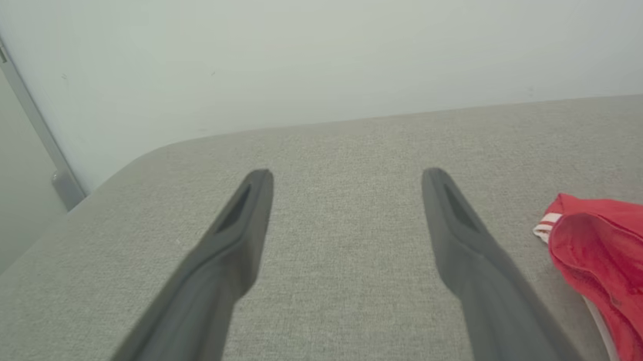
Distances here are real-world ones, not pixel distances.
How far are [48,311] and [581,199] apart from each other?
1.373 ft

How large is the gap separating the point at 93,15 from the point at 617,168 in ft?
2.773

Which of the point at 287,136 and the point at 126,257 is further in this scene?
the point at 287,136

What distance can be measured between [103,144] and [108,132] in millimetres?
37

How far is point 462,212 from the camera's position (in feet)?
0.275

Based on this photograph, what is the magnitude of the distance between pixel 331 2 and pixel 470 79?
28.3 centimetres

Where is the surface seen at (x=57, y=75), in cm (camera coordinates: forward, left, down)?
(79.4, 53.5, -21.6)

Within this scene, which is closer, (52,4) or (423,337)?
(423,337)

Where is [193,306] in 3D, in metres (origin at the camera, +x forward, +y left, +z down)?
(0.072, 0.023, 0.023)

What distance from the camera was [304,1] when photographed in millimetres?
629

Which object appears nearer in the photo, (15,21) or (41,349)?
(41,349)

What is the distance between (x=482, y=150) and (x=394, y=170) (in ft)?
0.310

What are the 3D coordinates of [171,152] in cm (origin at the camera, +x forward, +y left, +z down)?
(55.8, 21.2, -4.1)

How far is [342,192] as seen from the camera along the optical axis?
359mm

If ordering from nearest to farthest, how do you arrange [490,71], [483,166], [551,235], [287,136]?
[551,235] < [483,166] < [287,136] < [490,71]

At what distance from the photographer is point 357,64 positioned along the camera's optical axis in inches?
26.46

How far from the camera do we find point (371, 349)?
0.228 metres

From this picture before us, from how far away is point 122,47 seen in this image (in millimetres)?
734

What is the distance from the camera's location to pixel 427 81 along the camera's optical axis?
66.7 cm

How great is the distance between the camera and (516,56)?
24.32 inches

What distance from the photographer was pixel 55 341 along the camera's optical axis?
0.952ft

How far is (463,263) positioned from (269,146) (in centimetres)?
43.0

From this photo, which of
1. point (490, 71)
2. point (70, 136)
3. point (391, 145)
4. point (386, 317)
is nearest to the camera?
point (386, 317)
